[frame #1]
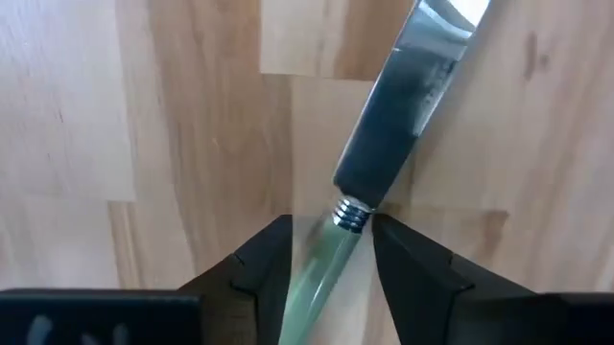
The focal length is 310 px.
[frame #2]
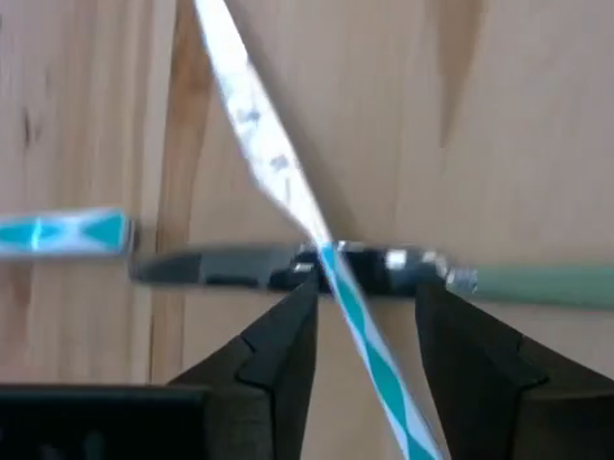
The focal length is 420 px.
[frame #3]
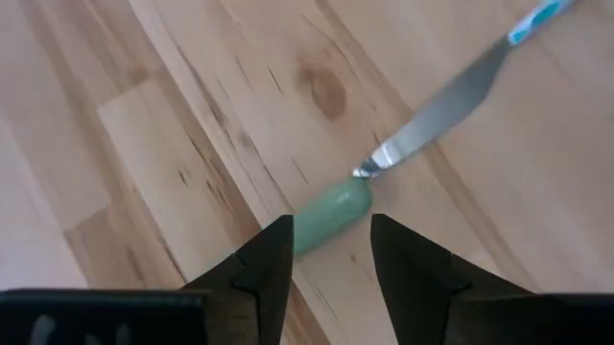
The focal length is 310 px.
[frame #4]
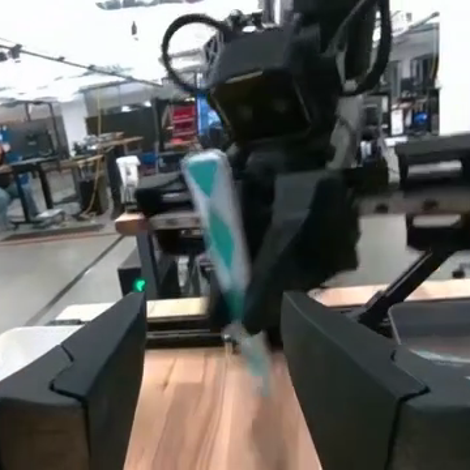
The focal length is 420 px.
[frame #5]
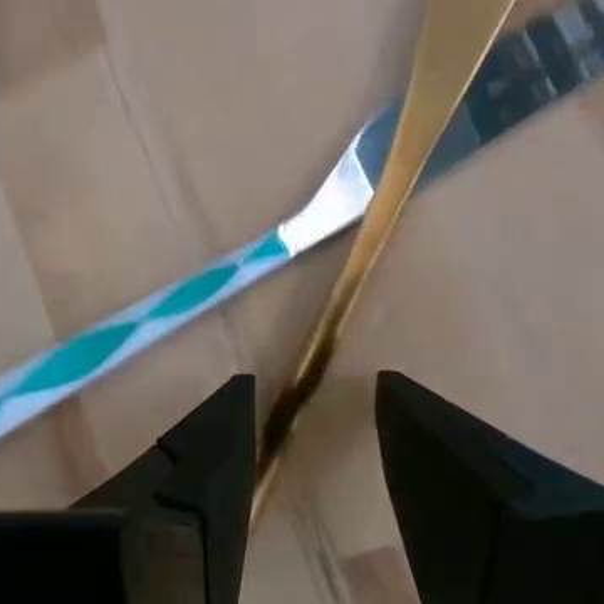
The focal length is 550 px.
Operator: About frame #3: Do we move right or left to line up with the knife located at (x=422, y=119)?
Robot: Right
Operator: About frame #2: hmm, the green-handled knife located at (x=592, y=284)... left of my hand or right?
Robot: Right
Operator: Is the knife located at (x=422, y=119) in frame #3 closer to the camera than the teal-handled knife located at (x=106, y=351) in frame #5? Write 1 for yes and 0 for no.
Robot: 0
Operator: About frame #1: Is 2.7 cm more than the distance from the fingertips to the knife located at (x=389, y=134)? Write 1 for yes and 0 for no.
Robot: 0
